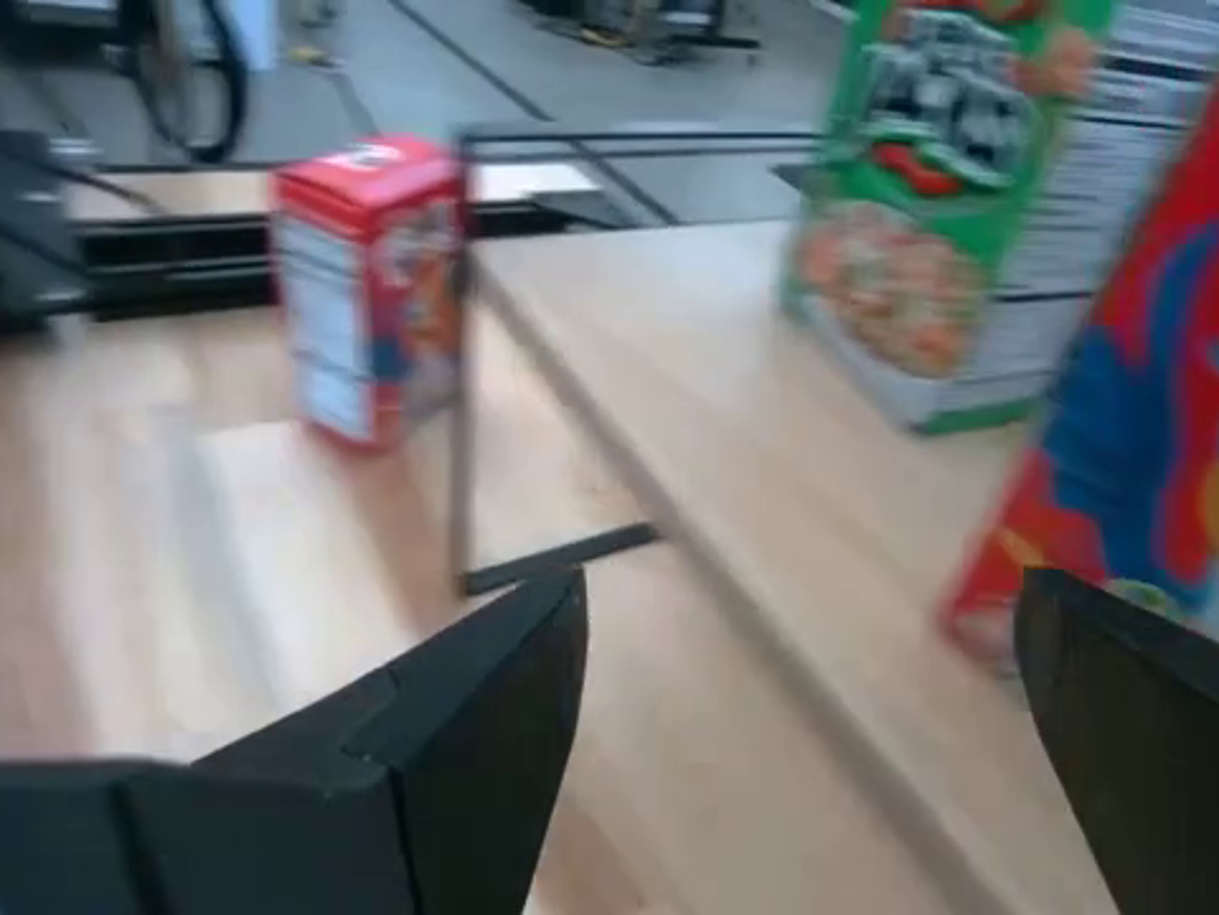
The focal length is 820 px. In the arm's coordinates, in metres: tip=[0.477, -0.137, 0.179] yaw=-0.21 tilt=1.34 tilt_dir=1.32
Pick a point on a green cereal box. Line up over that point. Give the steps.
Green cereal box: at (1014, 102)
Spot straight below the gripper: below the picture
Error right in the picture ≈ 0.040 m
Error up in the picture ≈ 0.102 m
Picture right, in the arm's axes = (cos(yaw), sin(yaw)) = (cos(-0.21), sin(-0.21)) = (0.978, -0.208)
Picture up, in the arm's axes = (-sin(yaw), cos(yaw)) = (0.208, 0.978)
Move = error right × picture right + error up × picture up = 0.040 × (0.978, -0.208) + 0.102 × (0.208, 0.978) = (0.060, 0.091) m
Goal = tip + move = (0.477, -0.137) + (0.060, 0.091) = (0.537, -0.046) m
Length of the move = √(0.060² + 0.091²) = 0.109 m
Lined up before the move (within 0.02 m)? 0.109 ≥ 0.02, so no
